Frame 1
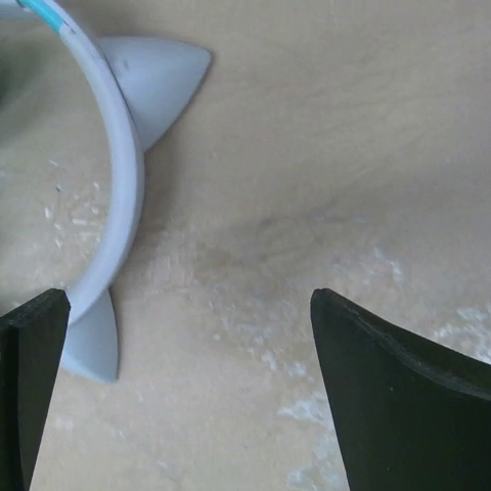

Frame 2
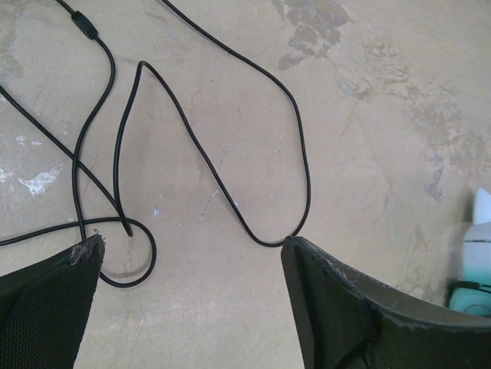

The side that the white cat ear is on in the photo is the right.
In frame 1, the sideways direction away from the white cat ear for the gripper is right.
